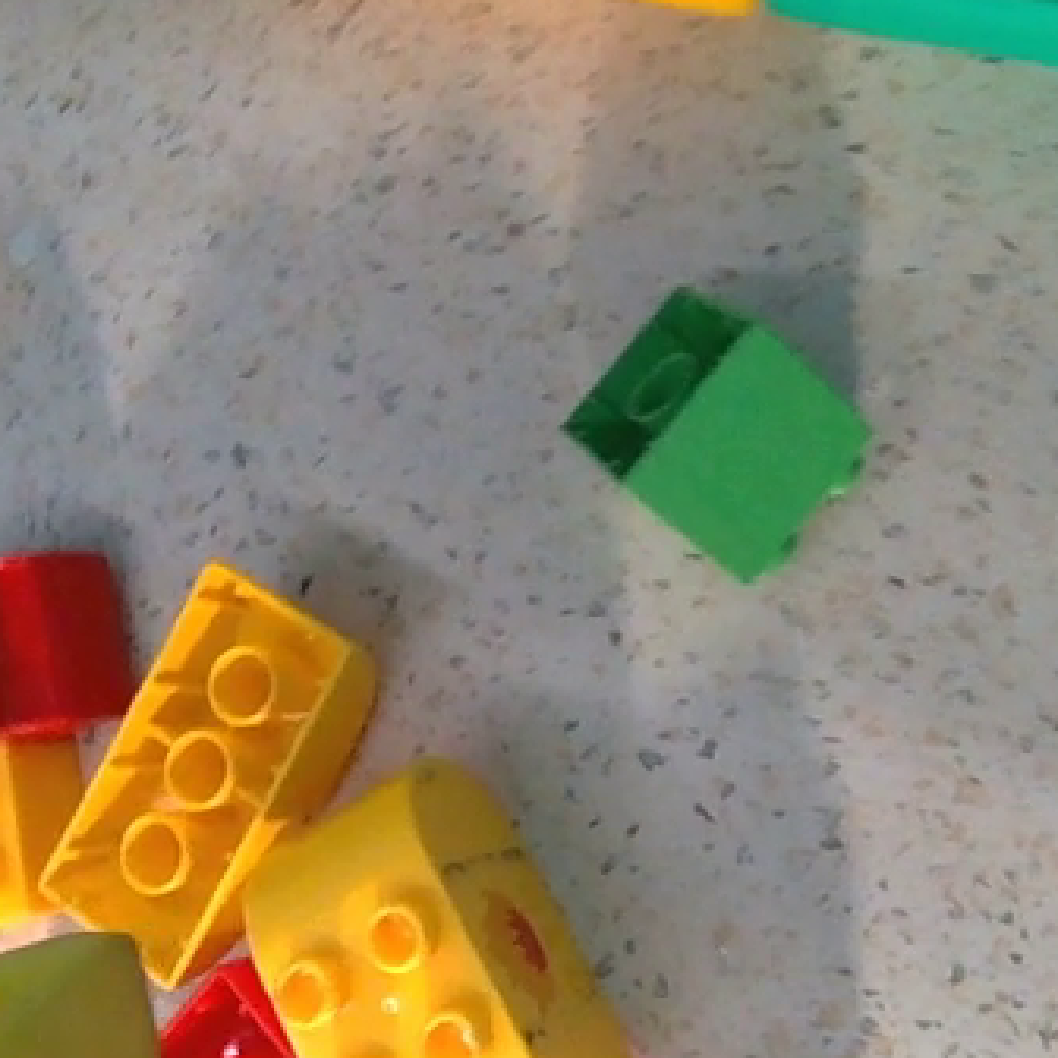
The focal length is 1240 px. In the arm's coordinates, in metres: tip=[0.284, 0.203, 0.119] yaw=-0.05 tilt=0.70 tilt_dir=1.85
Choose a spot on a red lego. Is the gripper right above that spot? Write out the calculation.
Red lego: at (11, 643)
Spot straight below the gripper: (791, 886)
Gap right in the picture ~ -0.135 m
Gap up in the picture ~ 0.041 m
Picture right, in the arm's axes = (cos(yaw), sin(yaw)) = (cos(-0.05), sin(-0.05)) = (0.999, -0.050)
Picture up, in the arm's axes = (-sin(yaw), cos(yaw)) = (0.050, 0.999)
Move = gap right * picture right + gap up * picture up = -0.135 * (0.999, -0.050) + 0.041 * (0.050, 0.999) = (-0.133, 0.048) m
New position = tip + move = (0.284, 0.203) + (-0.133, 0.048) = (0.151, 0.251) m
Distance to move = sqrt((-0.133)**2 + 0.048**2) = 0.141 m
Lined up (within 0.02 m)? 0.141 >= 0.02, so no
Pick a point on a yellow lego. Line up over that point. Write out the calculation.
Yellow lego: at (451, 1028)
Spot straight below the gripper: (791, 886)
Gap right in the picture ~ -0.041 m
Gap up in the picture ~ -0.016 m
Picture right, in the arm's axes = (cos(yaw), sin(yaw)) = (cos(-0.05), sin(-0.05)) = (0.999, -0.050)
Picture up, in the arm's axes = (-sin(yaw), cos(yaw)) = (0.050, 0.999)
Move = gap right * picture right + gap up * picture up = -0.041 * (0.999, -0.050) + (-0.016) * (0.050, 0.999) = (-0.042, -0.014) m
New position = tip + move = (0.284, 0.203) + (-0.042, -0.014) = (0.242, 0.189) m
Distance to move = sqrt((-0.042)**2 + (-0.014)**2) = 0.044 m
Already lined up (within 0.02 m)? 0.044 >= 0.02, so no
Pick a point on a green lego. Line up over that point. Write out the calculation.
Green lego: at (710, 417)
Spot straight below the gripper: (791, 886)
Gap right in the picture ~ -0.005 m
Gap up in the picture ~ 0.069 m
Picture right, in the arm's axes = (cos(yaw), sin(yaw)) = (cos(-0.05), sin(-0.05)) = (0.999, -0.050)
Picture up, in the arm's axes = (-sin(yaw), cos(yaw)) = (0.050, 0.999)
Move = gap right * picture right + gap up * picture up = -0.005 * (0.999, -0.050) + 0.069 * (0.050, 0.999) = (-0.002, 0.069) m
New position = tip + move = (0.284, 0.203) + (-0.002, 0.069) = (0.282, 0.272) m
Distance to move = sqrt((-0.002)**2 + 0.069**2) = 0.069 m
Already lined up (within 0.02 m)? 0.069 >= 0.02, so no
